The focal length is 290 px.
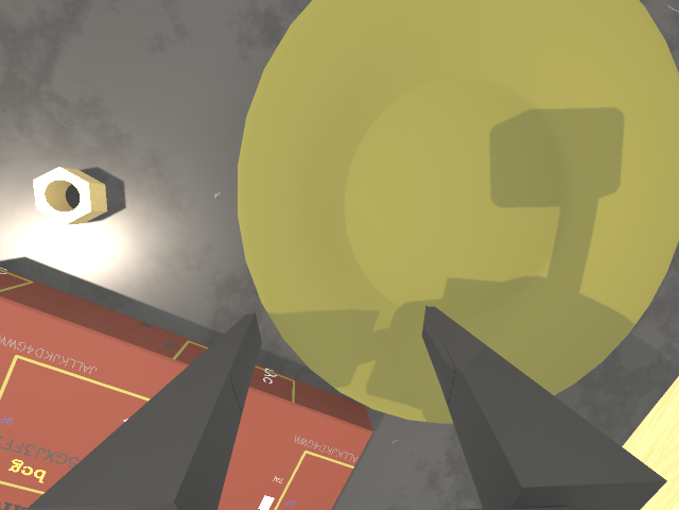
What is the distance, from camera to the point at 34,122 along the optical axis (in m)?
0.117

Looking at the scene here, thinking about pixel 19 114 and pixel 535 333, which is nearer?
pixel 19 114

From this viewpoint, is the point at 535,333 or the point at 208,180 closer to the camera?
the point at 208,180

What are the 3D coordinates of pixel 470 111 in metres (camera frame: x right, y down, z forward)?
(0.061, -0.067, 0.136)

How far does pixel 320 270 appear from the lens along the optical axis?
131 millimetres

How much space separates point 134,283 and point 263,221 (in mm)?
70

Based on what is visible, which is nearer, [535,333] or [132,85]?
[132,85]

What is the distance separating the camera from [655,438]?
36.6cm

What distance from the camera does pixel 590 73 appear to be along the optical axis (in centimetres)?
13.2

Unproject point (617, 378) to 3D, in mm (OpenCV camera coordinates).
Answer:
(169, 75, 178)

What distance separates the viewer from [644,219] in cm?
14.2

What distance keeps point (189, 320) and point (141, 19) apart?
0.126 meters

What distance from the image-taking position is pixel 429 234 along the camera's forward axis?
143 mm

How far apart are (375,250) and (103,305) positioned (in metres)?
0.126

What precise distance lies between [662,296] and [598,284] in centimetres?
6.5

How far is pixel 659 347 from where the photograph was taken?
0.178m

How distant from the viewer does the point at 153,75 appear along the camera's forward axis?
12.0cm

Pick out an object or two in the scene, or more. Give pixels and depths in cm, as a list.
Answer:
- nut (57, 202): 11.8 cm
- box (116, 370): 11.7 cm
- plate (460, 186): 14.1 cm
